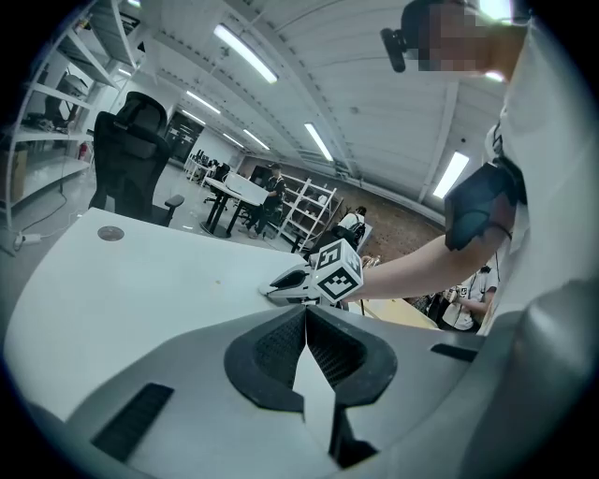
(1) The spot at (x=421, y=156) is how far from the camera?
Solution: 177.5 cm
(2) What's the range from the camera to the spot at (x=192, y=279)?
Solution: 22.5 cm
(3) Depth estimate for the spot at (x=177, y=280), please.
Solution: 19.9 cm
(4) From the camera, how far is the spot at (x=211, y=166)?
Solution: 433.3 cm
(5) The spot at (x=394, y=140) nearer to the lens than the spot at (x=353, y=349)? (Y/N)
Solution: N
